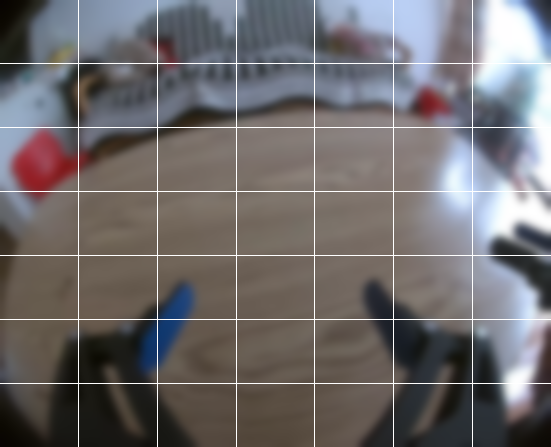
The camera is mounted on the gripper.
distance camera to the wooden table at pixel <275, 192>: 241 mm
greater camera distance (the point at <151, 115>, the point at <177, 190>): the point at <151, 115>
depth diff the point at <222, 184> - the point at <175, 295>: 160 mm
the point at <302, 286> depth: 172 mm
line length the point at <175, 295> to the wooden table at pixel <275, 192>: 173 mm
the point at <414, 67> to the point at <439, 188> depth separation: 1047 mm
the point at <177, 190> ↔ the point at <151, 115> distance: 685 mm
